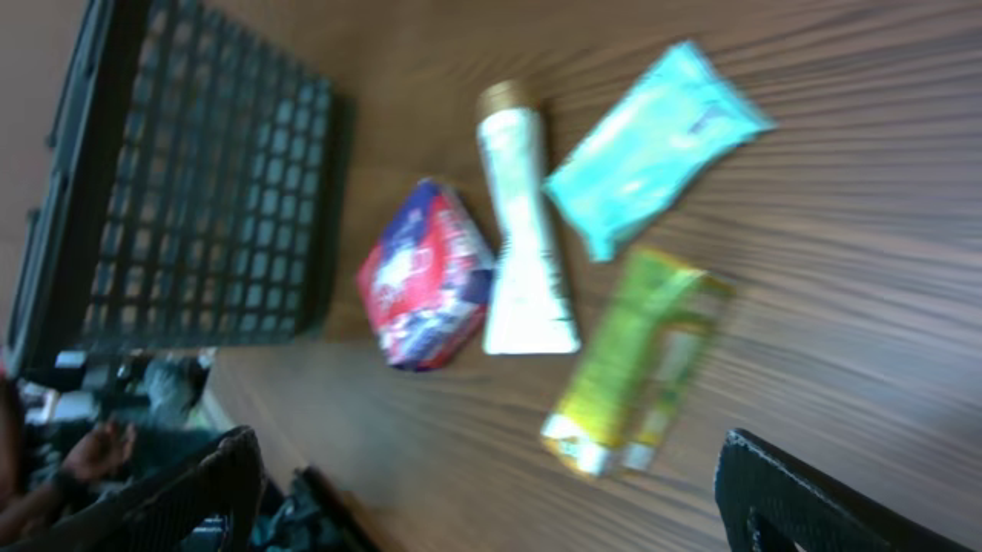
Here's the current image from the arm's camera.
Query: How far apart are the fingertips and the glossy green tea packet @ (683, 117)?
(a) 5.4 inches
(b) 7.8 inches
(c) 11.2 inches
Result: (c) 11.2 inches
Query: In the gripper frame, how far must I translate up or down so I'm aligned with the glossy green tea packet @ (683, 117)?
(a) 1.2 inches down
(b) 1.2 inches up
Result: (b) 1.2 inches up
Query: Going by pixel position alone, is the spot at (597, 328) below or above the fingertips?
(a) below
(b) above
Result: (b) above
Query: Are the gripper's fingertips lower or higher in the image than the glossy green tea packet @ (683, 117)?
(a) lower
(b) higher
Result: (a) lower
